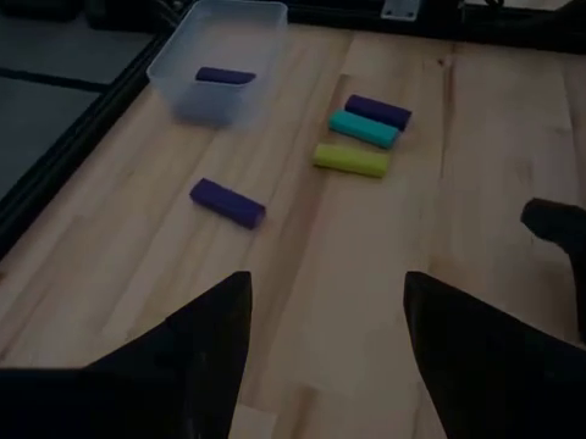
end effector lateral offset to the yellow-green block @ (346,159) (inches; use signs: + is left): -1.7
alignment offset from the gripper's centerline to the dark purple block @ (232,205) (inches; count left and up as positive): [2.7, -2.3]
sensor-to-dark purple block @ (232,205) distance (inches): 15.0
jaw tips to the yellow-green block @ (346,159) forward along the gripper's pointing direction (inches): 12.4
